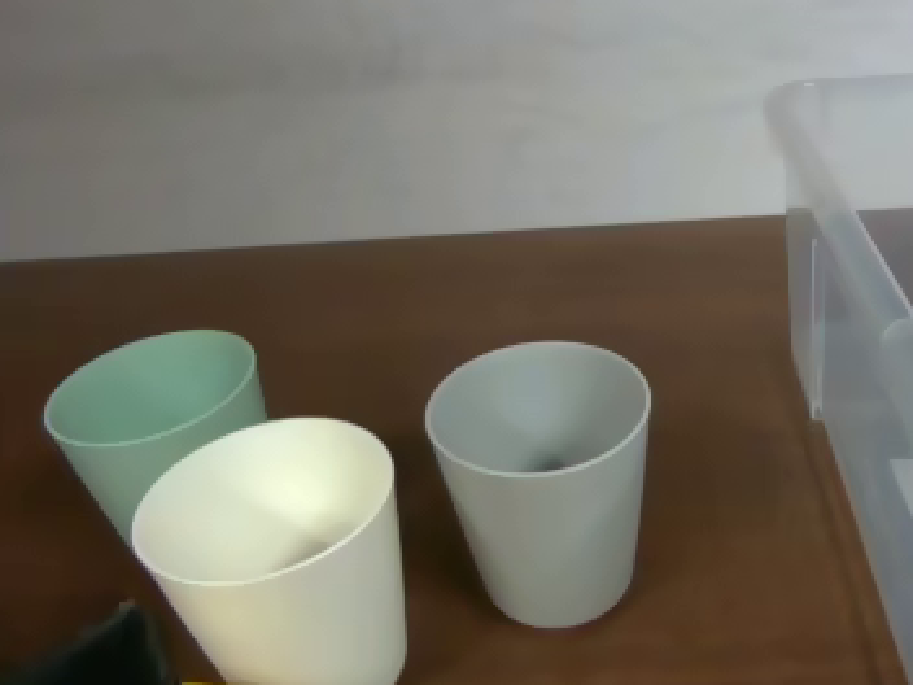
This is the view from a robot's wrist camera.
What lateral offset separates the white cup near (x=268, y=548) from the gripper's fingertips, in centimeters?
left: 11.1
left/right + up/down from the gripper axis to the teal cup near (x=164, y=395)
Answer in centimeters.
left: 17.4, then down: 10.2
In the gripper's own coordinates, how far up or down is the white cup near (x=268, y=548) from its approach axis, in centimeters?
down: 12.6
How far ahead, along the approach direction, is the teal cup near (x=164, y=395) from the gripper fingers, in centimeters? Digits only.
23.8
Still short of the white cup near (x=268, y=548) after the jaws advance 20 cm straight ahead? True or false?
False.
